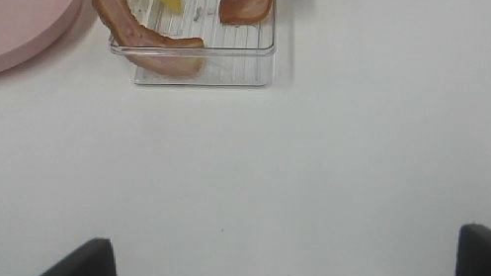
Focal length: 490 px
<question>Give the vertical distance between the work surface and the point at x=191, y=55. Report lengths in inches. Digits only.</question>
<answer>1.7</answer>
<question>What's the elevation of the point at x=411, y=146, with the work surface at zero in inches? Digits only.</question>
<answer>0.0</answer>
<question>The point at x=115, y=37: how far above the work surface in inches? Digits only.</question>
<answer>1.9</answer>
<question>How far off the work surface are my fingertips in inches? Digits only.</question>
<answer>8.4</answer>
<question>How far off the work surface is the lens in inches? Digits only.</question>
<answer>13.0</answer>
